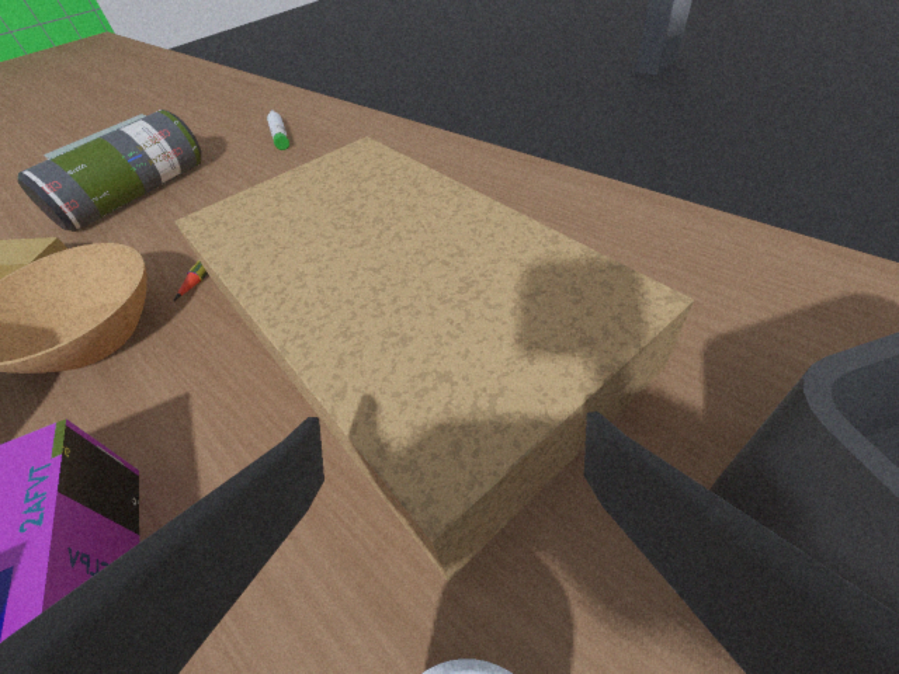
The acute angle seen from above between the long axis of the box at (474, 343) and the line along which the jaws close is 50 deg.
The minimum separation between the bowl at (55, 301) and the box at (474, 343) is 2.8 cm.
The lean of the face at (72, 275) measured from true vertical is 34 deg.
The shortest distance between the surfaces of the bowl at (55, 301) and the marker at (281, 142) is 20.1 cm.
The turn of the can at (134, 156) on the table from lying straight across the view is 56 deg.
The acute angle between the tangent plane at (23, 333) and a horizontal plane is 50 deg.
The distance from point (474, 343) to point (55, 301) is 29.8 cm.
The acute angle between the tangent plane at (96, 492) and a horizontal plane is 90 deg.
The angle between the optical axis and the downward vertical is 42 deg.
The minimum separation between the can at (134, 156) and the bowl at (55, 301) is 8.4 cm.
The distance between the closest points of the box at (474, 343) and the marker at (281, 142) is 14.8 cm.
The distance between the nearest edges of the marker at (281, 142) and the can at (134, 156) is 6.7 cm.
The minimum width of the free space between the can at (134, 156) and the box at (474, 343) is 15.3 cm.
